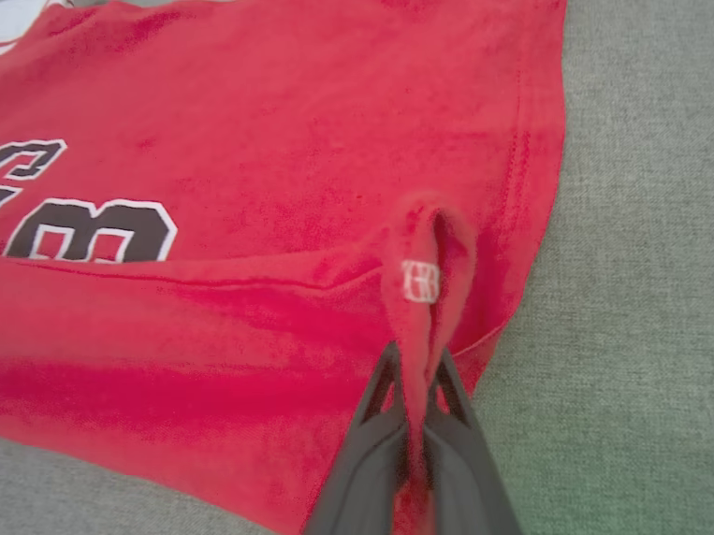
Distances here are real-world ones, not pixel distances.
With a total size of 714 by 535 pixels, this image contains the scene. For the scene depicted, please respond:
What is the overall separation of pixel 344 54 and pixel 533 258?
0.132 meters

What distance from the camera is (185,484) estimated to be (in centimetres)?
15.5

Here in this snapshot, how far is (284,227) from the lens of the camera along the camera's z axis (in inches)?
7.23

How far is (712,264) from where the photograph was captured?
143mm

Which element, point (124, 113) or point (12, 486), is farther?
point (124, 113)

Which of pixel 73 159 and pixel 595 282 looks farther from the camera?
pixel 73 159

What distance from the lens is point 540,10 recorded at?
0.197 metres

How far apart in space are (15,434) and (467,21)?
0.247 meters

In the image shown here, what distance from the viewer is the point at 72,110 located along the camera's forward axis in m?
0.250

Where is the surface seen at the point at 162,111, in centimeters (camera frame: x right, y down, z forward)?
(-9.3, -7.4, 23.1)

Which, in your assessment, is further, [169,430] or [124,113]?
[124,113]

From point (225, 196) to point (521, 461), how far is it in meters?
0.151

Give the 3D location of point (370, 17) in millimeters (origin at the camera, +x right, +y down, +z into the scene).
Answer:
(6, -120, 222)

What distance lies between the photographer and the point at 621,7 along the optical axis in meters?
0.204

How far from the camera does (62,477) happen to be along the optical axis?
0.564ft

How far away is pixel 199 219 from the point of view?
0.196 metres

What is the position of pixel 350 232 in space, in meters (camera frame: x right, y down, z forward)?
(-0.002, -0.013, 0.174)

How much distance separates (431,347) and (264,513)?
96mm

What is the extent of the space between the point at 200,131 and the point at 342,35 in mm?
81

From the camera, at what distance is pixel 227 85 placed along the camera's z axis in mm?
227

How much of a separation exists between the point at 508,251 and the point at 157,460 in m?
0.138
